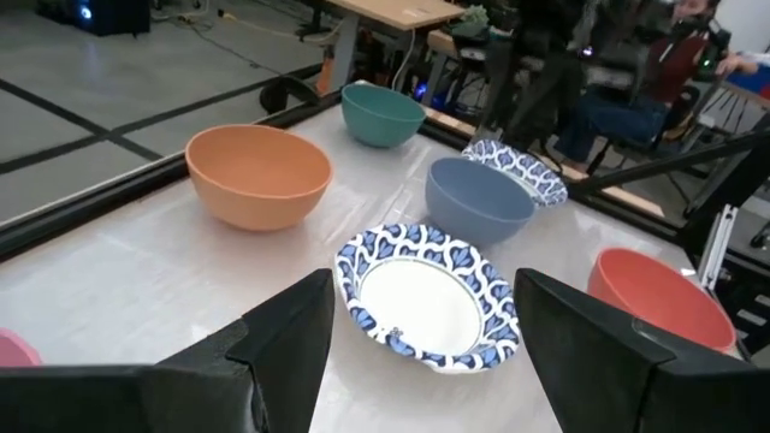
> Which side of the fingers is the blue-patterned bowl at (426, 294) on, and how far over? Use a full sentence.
With respect to the gripper tips, the lateral displacement of the blue-patterned bowl at (426, 294) is 2.9 cm right.
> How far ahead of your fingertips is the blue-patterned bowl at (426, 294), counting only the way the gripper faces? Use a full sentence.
The approach-axis offset between the TCP and the blue-patterned bowl at (426, 294) is 27.4 cm.
